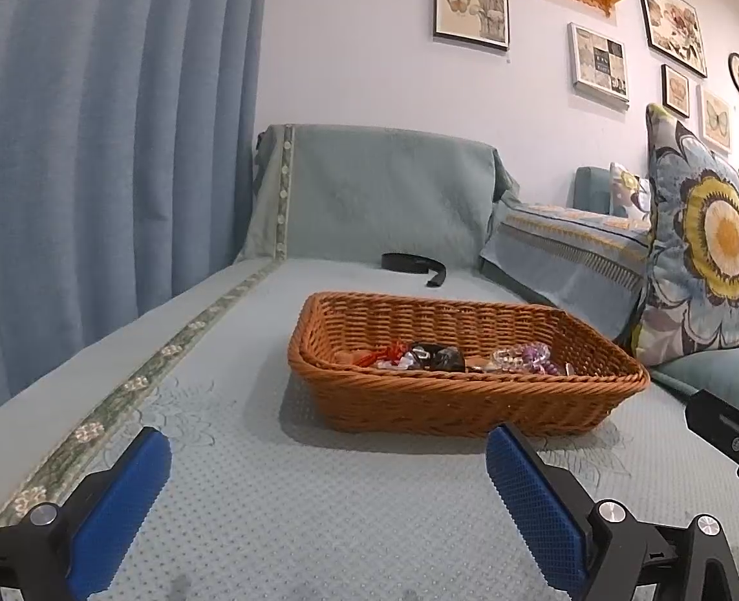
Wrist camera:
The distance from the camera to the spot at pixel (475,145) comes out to 126.2 centimeters.
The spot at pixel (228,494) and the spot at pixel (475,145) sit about 132.0 centimeters from each other.
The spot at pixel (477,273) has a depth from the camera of 118.9 centimeters.
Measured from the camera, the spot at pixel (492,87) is 131.4 centimeters away.
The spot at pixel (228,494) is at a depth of 20.1 centimeters.
